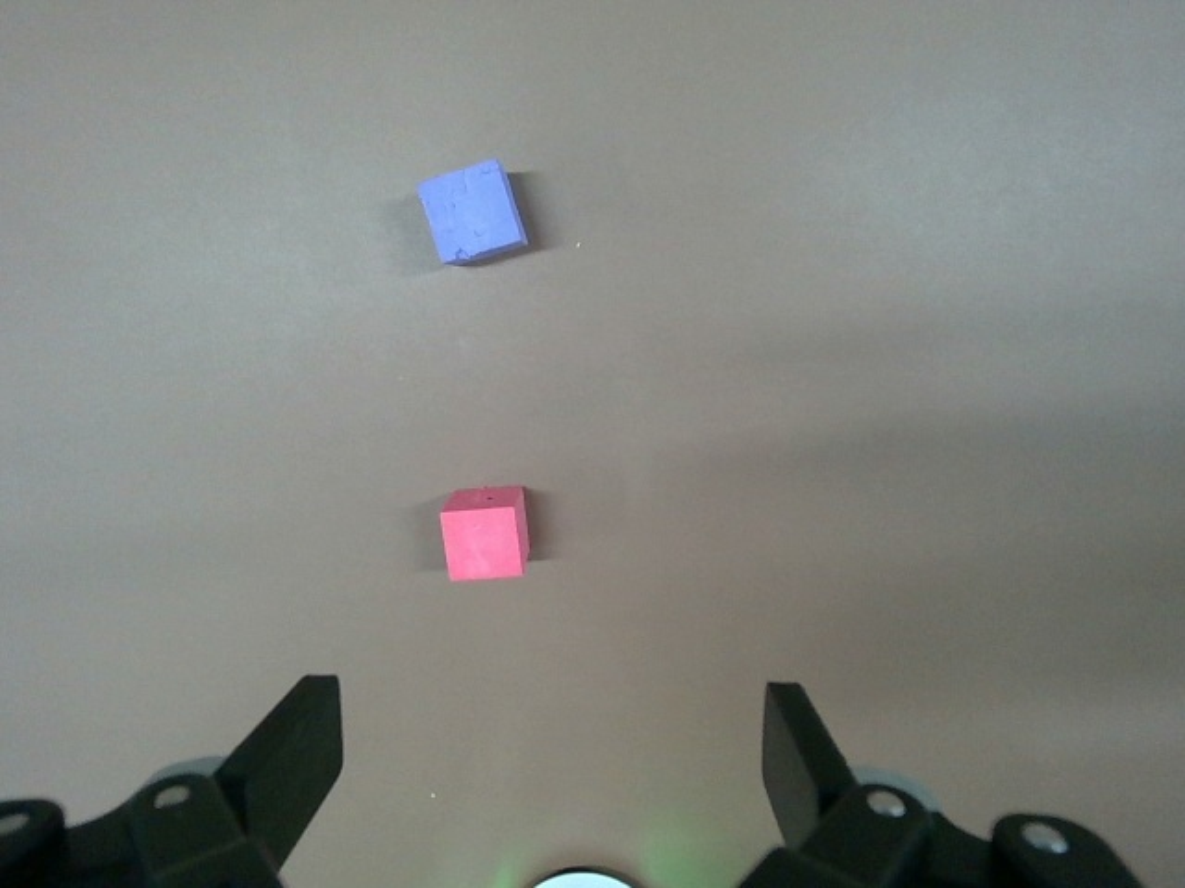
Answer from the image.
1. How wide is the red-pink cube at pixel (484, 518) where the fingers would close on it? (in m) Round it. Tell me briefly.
About 0.07 meters, judging by the image.
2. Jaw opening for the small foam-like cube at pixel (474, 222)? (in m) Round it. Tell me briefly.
Maybe 0.06 meters.
